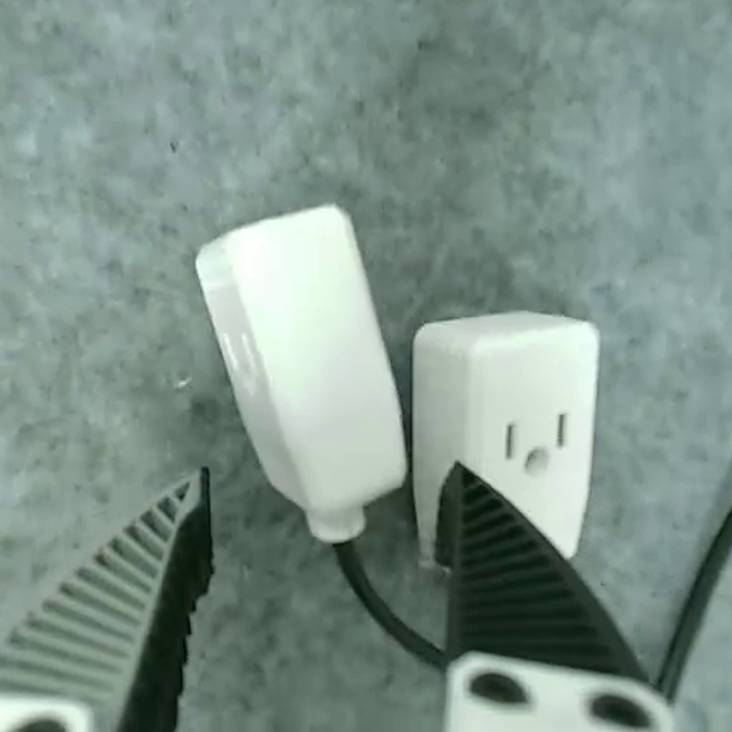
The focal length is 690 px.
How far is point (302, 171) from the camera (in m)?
0.138
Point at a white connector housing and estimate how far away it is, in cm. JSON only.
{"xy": [299, 359], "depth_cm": 11.4}
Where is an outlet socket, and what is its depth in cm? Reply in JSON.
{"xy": [514, 418], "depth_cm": 12.8}
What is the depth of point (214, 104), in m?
0.133
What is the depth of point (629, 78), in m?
0.155
